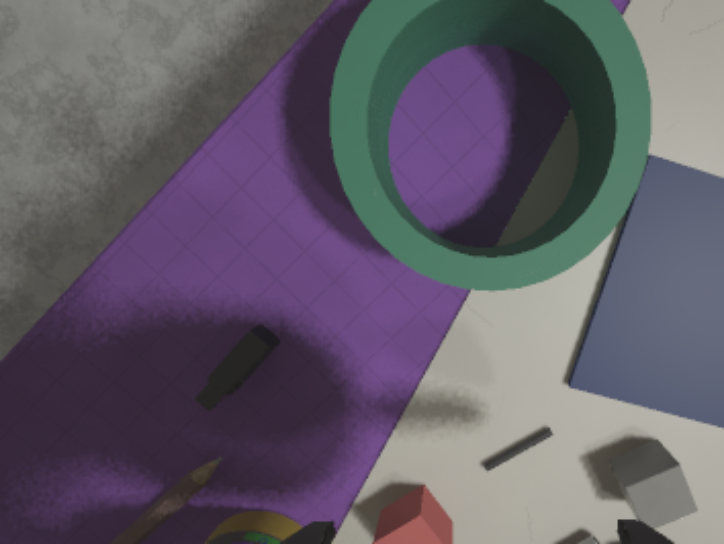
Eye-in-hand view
The distance from the camera to point (293,422) is 22.8 centimetres.
From the viewpoint of this photo, the plug seen at (238,367) is 21.5 centimetres away.
The z-distance from the camera to the tile seen at (716,299) is 18.0 centimetres.
The camera is separated from the block seen at (414,534) by 19.6 centimetres.
